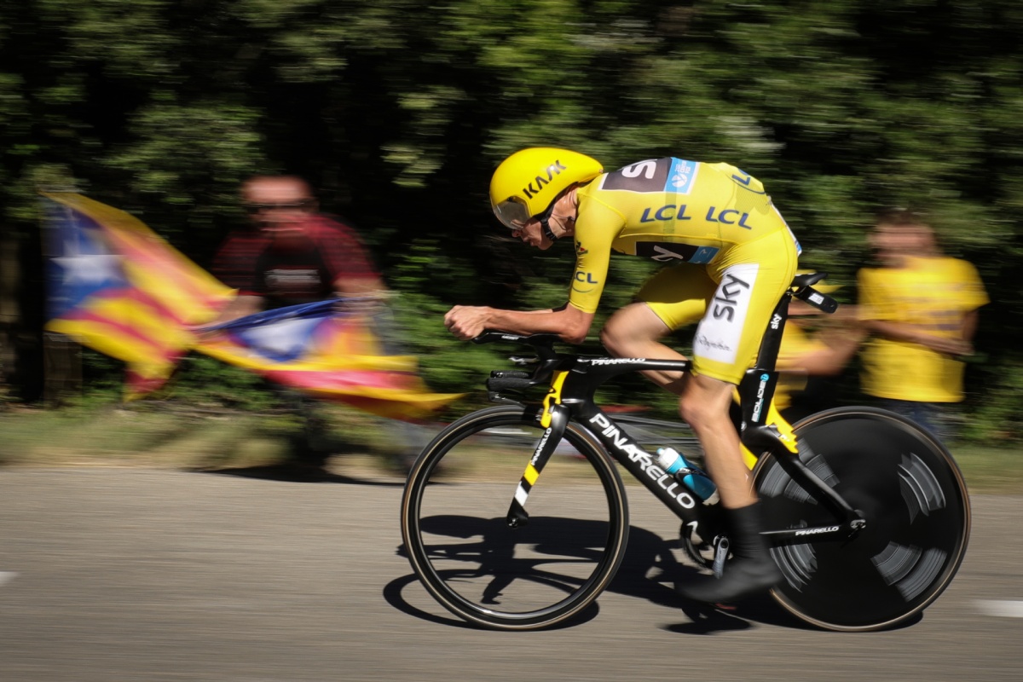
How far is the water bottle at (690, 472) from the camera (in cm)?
411.7
